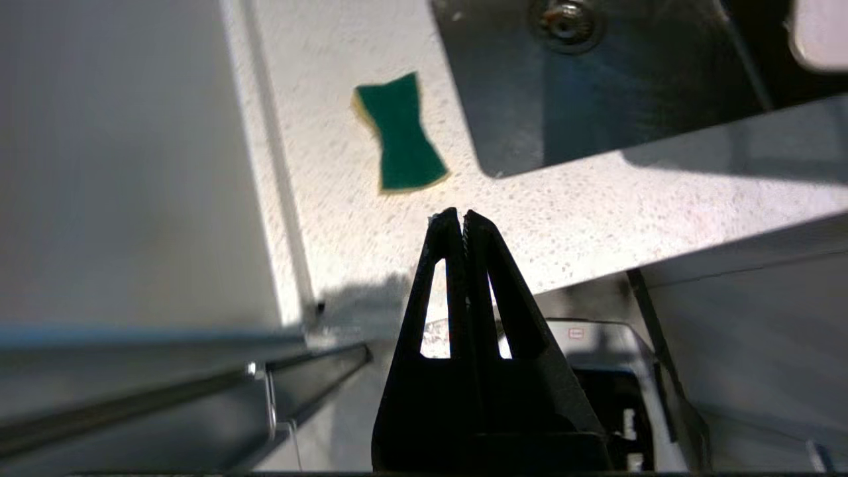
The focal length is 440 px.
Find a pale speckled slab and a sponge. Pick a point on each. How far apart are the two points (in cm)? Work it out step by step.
Pale speckled slab: at (601, 214), depth ≈ 35.2 cm
Sponge: at (413, 169), depth ≈ 35.1 cm
Offset in the image plane ≈ 15.7 cm
Depth offset = 35.2 - 35.1 = 0.1 cm
Total distance = sqrt(offset in the image plane^2 + depth offset^2) = sqrt(15.7^2 + 0.1^2) = 15.7 cm
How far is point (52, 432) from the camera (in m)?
0.155
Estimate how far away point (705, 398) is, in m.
0.958
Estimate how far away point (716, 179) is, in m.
0.361
